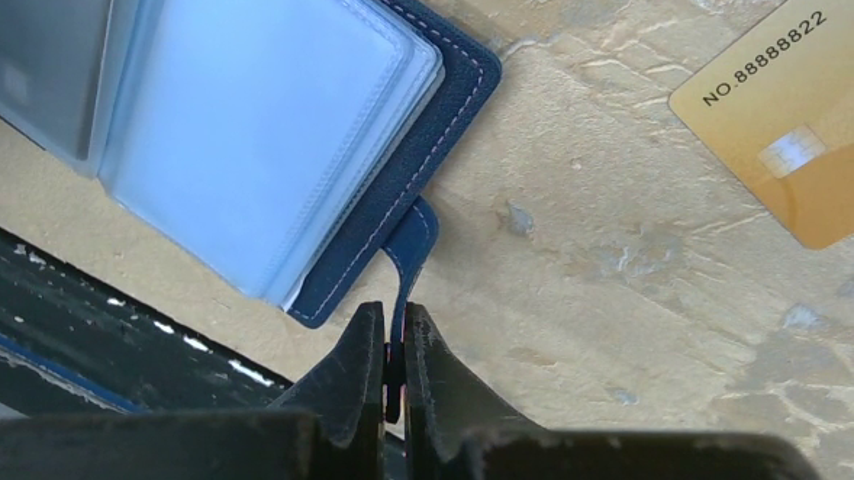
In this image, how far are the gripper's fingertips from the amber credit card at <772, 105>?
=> 9.8 cm
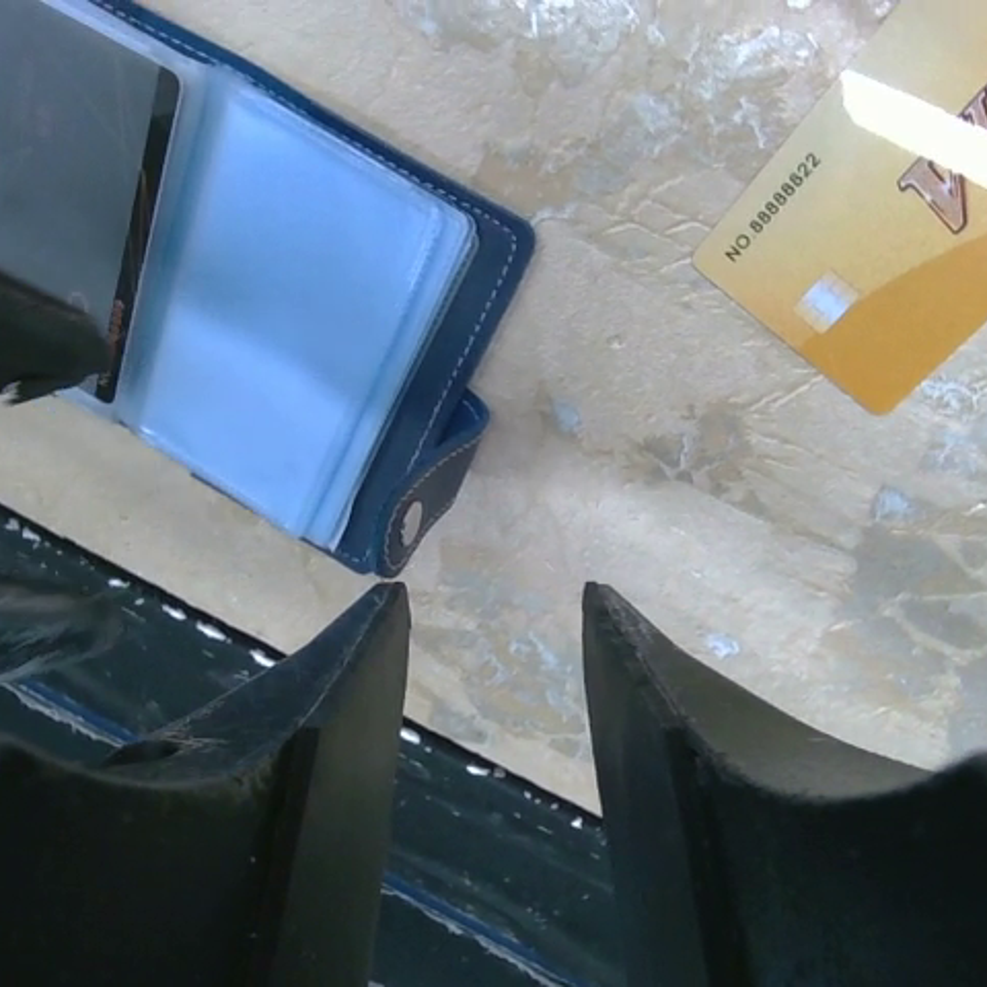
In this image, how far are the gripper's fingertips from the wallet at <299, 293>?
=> 8.9 cm
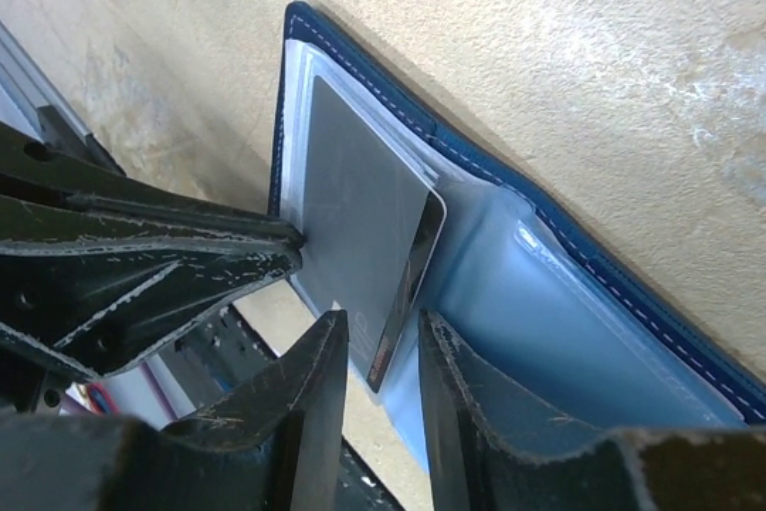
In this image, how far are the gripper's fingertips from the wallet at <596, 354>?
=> 5.7 cm
